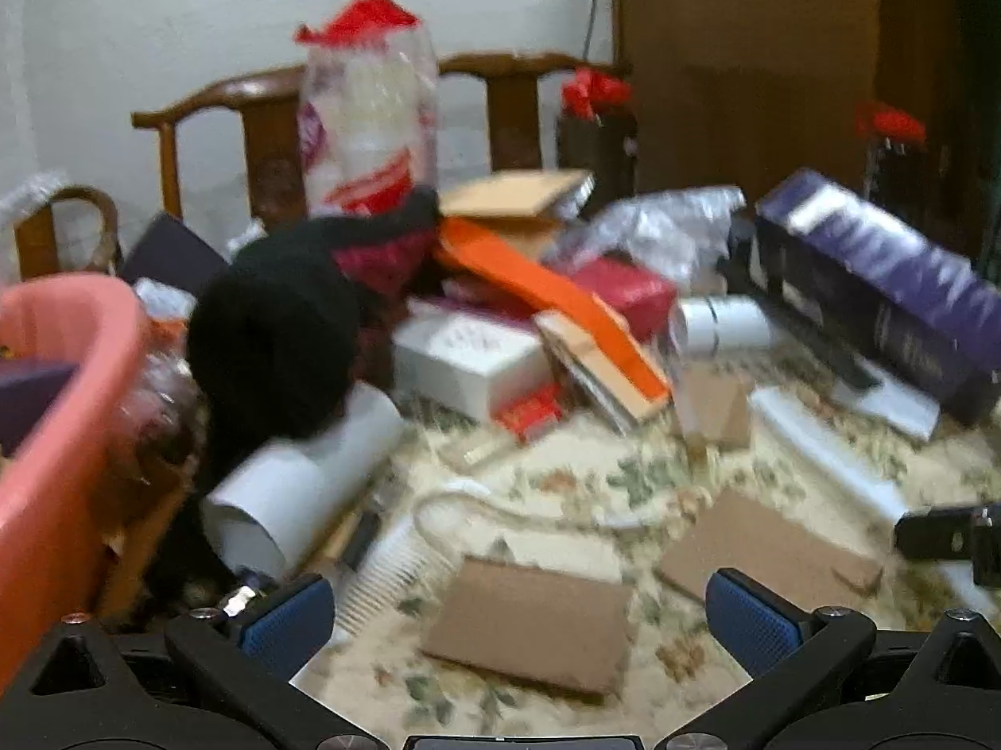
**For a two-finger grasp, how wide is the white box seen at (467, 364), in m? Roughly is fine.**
0.08

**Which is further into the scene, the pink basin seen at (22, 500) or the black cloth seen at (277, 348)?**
black cloth

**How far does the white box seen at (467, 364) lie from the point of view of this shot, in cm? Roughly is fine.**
30

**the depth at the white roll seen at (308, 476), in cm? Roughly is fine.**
22

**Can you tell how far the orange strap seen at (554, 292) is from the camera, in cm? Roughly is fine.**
32

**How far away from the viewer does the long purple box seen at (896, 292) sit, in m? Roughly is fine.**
0.28

